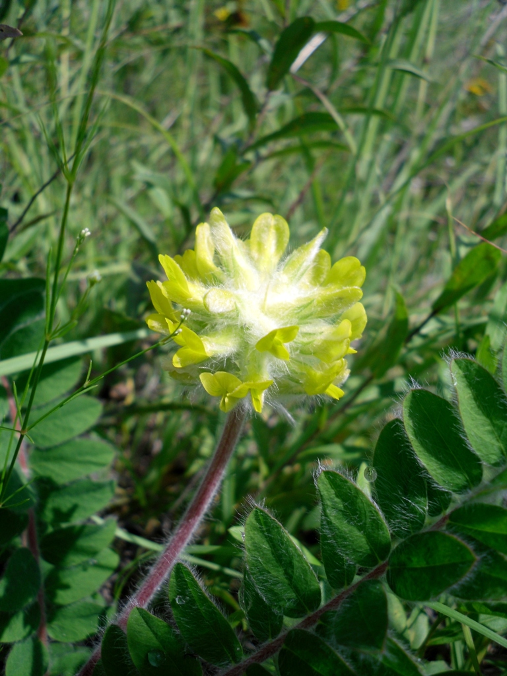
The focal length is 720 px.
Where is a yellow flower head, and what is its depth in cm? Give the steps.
Position in the image: (258, 313)
Edges: (148, 289), (360, 334)
Apparent size = √((360 − 148)² + (334 − 289)²) = 217 px
Actual size ≈ 4.5 cm
Depth = focal length × actual size ÷ apparent size = 720 × 4.5 ÷ 217 = 14.9 cm
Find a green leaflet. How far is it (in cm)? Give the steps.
Position in the image: (399, 481)
Edges: (390, 422), (409, 534)
Apparent size = √((409 − 390)² + (534 − 422)²) = 114 px
Actual size ≈ 2.1 cm
Depth = focal length × actual size ÷ apparent size = 720 × 2.1 ÷ 114 = 13.3 cm
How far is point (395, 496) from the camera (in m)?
0.129
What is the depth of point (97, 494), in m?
0.166
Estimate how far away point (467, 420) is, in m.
0.126
